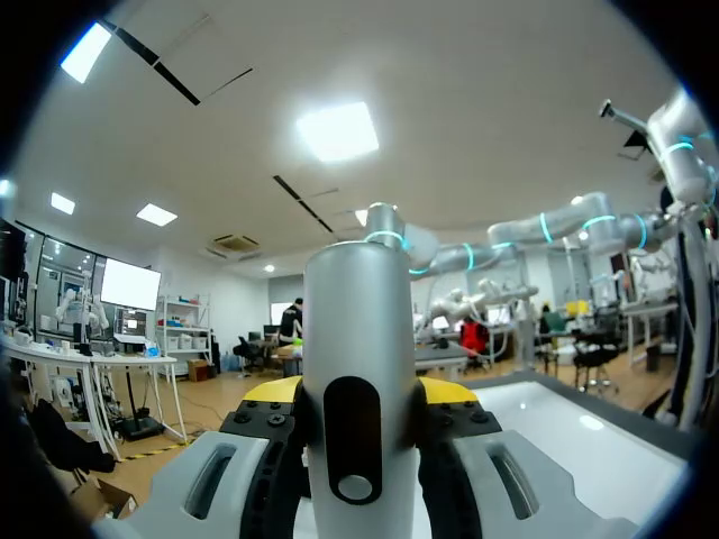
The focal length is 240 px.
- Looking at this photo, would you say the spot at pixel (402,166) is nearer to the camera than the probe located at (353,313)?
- No.
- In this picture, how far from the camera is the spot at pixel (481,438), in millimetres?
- That's 53mm.
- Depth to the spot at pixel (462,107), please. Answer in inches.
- I'd estimate 60.2in.
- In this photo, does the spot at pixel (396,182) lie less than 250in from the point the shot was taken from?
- Yes.
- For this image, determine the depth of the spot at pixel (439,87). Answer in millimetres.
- The depth is 1350mm.
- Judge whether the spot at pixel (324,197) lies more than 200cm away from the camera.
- Yes.
